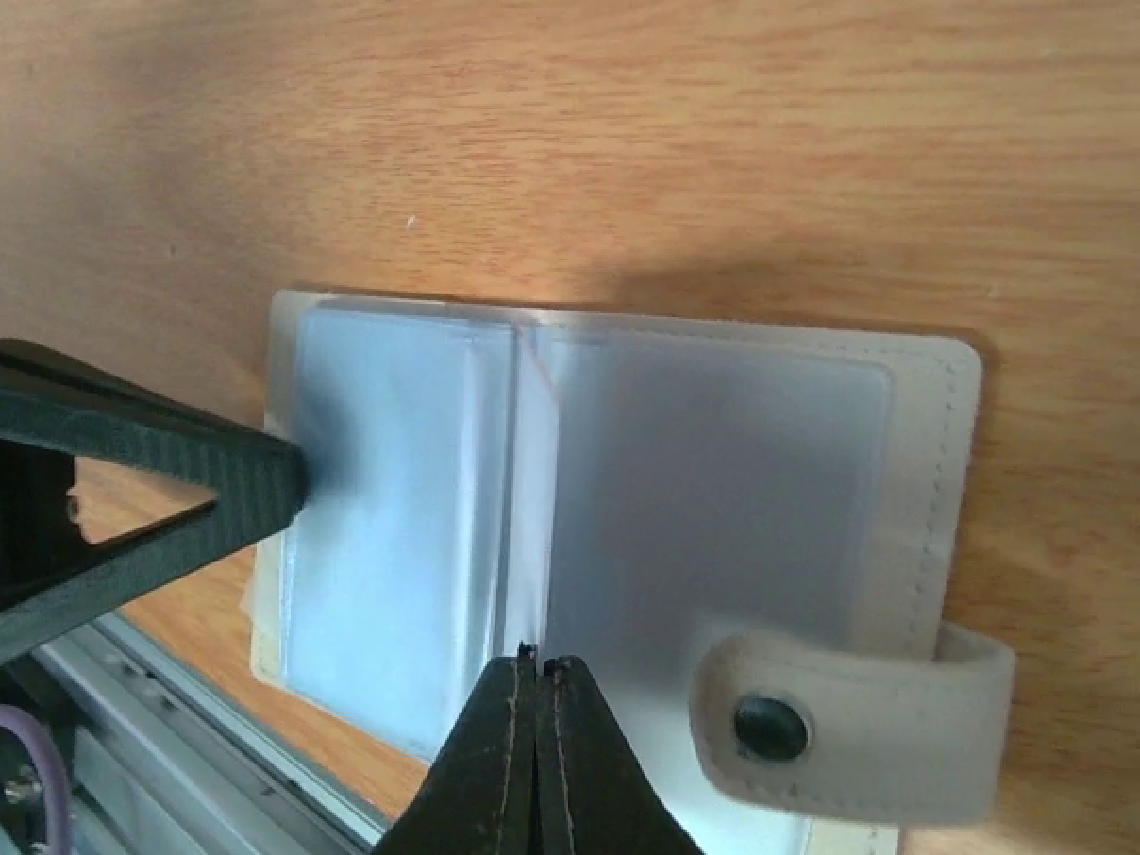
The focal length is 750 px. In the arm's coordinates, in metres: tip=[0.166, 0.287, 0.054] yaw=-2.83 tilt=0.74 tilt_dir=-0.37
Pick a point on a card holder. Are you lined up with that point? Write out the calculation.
Card holder: at (701, 506)
Where the gripper would land if lowered vertically: (671, 628)
Gap right in the picture ≈ 0.006 m
Gap up in the picture ≈ 0.021 m
Picture right, in the arm's axes = (cos(yaw), sin(yaw)) = (cos(-2.83), sin(-2.83)) = (-0.952, -0.307)
Picture up, in the arm's axes = (-sin(yaw), cos(yaw)) = (0.307, -0.952)
Move = gap right * picture right + gap up * picture up = 0.006 * (-0.952, -0.307) + 0.021 * (0.307, -0.952) = (0.001, -0.022) m
New position = tip + move = (0.166, 0.287) + (0.001, -0.022) = (0.167, 0.265) m
Length of the move = sqrt(0.001^2 + (-0.022)^2) = 0.022 m
Lined up (within 0.02 m)? 0.022 >= 0.02, so no
